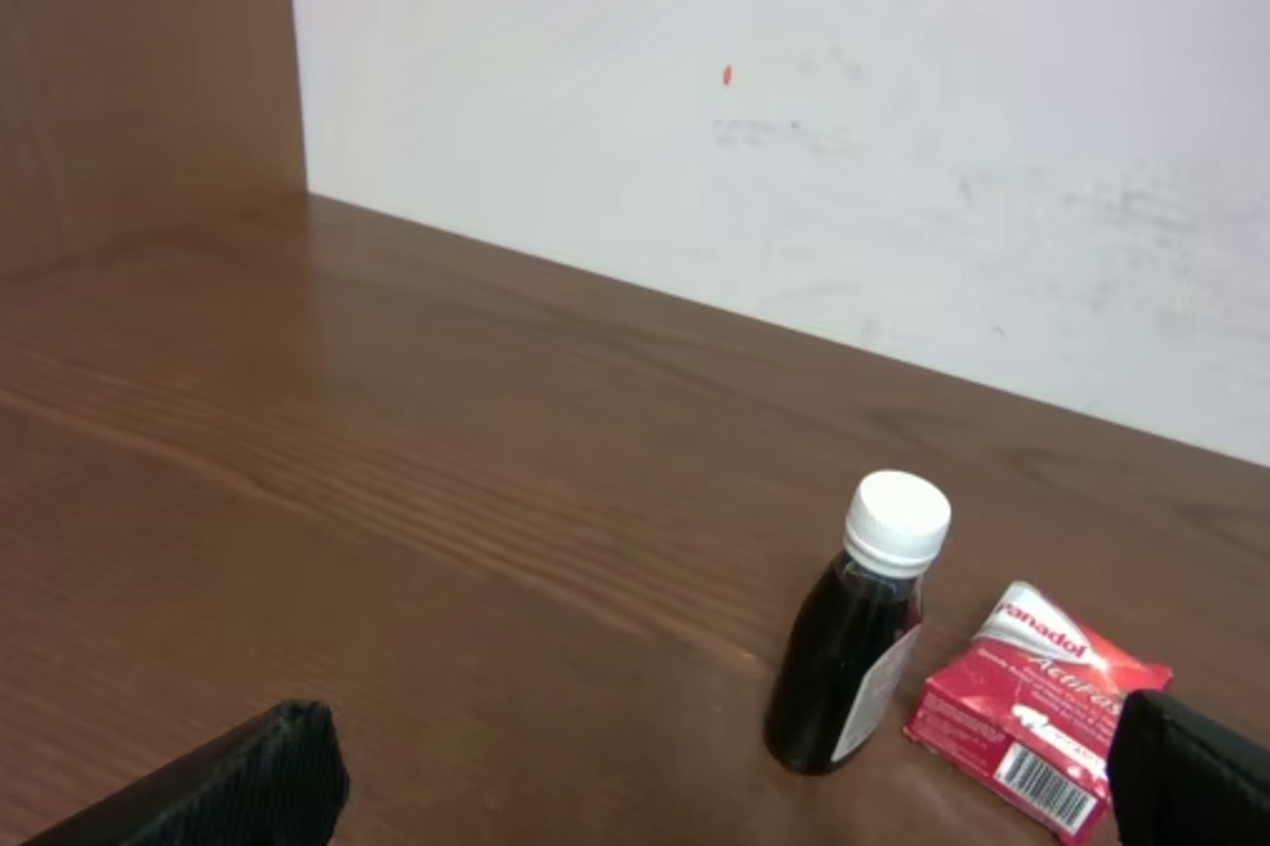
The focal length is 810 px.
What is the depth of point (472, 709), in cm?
29.2
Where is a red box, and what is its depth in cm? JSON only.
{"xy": [1019, 707], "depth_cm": 28.8}
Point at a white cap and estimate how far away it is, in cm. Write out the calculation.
Pixel: (896, 522)
Edges: (878, 573), (915, 475)
Span in pixels = sqrt((915 - 878)^2 + (573 - 475)^2) = 105 px
True span: about 3.3 cm
Distance from the camera = focal length * true span / span in pixels = 810 * 3.3 / 105 = 25.5 cm
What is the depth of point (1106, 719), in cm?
28.8
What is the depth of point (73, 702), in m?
0.268
